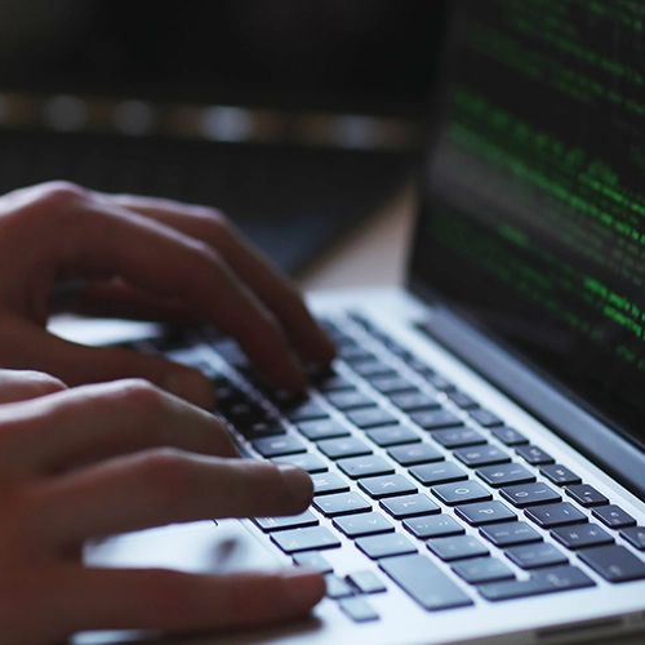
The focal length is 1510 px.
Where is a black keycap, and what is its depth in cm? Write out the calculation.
Position in the image: (538, 583)
Edges: (480, 592), (587, 575)
Span in pixels = sqrt((587 - 480)**2 + (592 - 575)**2) = 108 px
Actual span ~ 3.1 cm
Distance = focal length * actual span / span in pixels = 1510 * 3.1 / 108 = 43.3 cm
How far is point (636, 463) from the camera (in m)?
0.50
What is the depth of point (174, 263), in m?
0.56
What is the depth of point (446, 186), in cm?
63.1
